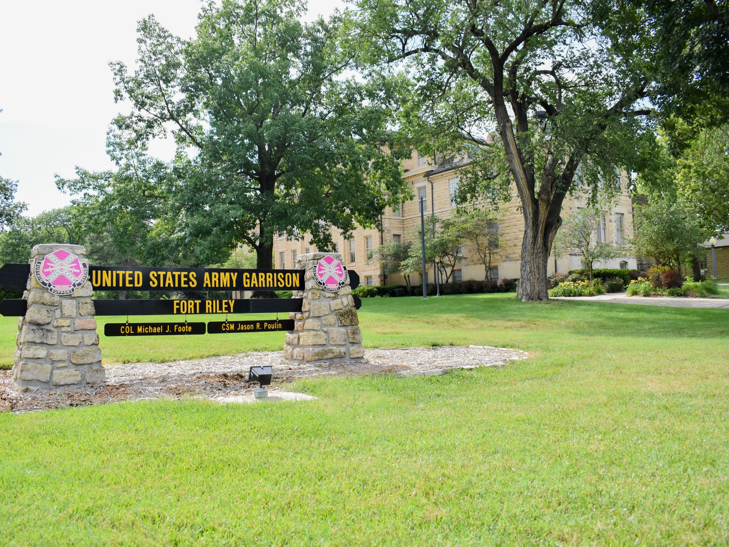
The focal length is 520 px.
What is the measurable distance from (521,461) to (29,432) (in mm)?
3946

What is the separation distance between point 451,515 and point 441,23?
18990 millimetres

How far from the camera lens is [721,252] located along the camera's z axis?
4472cm

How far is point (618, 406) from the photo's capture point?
5221 mm

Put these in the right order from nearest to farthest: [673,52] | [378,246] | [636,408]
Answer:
[636,408] → [673,52] → [378,246]

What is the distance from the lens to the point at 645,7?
1393cm

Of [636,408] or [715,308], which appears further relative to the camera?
[715,308]

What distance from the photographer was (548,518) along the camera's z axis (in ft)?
9.44

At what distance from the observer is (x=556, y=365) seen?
8086mm

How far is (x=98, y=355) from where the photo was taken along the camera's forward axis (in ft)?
22.7

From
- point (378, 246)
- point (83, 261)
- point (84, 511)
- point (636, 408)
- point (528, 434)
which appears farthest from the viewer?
point (378, 246)

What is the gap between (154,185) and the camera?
24225mm

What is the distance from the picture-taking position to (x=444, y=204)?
38.4 m

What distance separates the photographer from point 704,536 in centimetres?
269

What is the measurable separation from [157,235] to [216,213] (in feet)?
19.2

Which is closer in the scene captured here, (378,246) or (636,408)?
(636,408)

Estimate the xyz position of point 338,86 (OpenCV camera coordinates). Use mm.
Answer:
(-1252, -8879, 24885)

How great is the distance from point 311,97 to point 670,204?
19.0 meters

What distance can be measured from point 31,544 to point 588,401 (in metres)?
4.90

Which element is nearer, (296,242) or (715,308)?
(715,308)

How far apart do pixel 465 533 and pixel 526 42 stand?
19.2 meters

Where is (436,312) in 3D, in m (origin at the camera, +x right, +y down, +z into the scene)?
(2.72, 1.49, 20.01)

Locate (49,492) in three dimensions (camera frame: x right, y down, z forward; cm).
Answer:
(-187, 130, 309)
